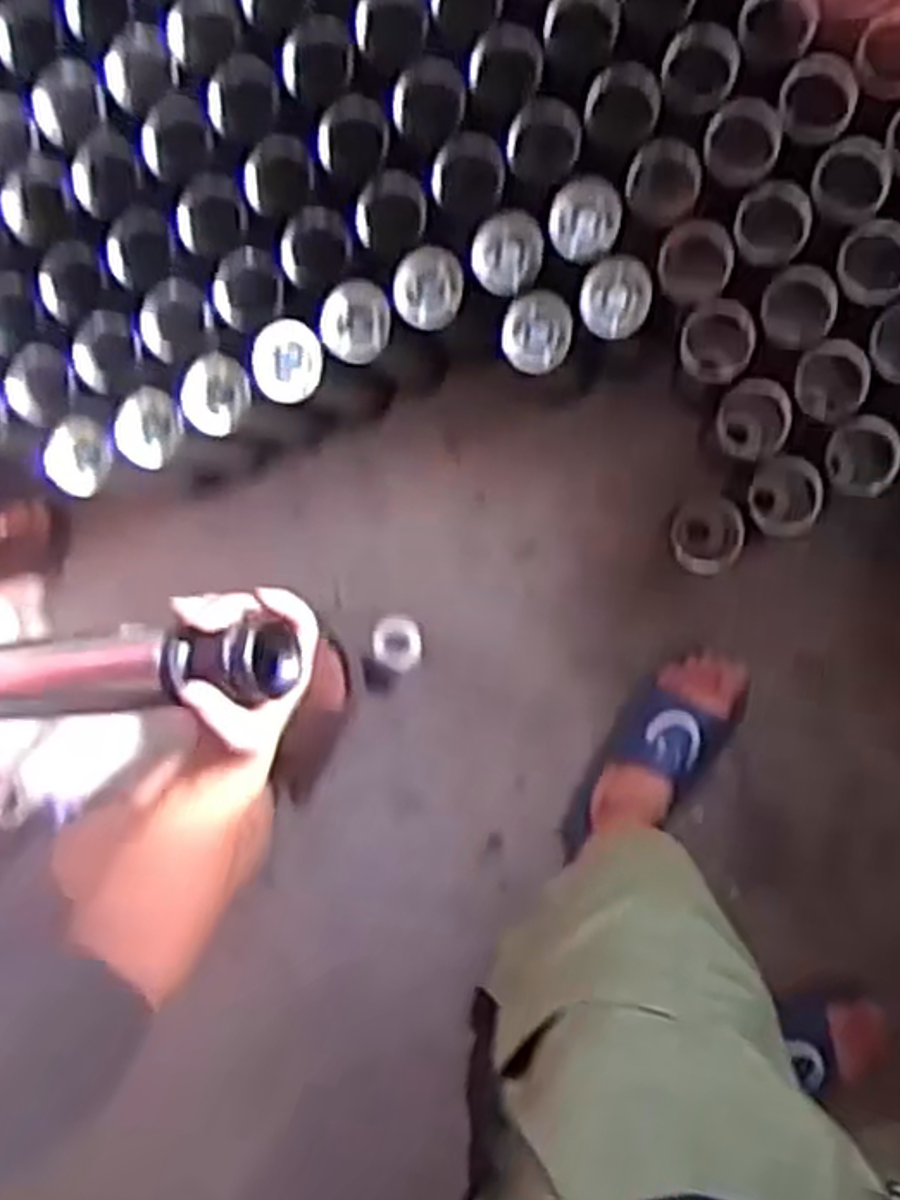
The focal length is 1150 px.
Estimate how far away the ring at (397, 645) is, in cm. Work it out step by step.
Edges: (398, 615), (398, 674)
True size: about 7.0 cm
Size in pixels = 674 - 615 = 59 px
Depth = focal length * true size / size in pixels = 1150 * 7.0 / 59 = 136.4 cm
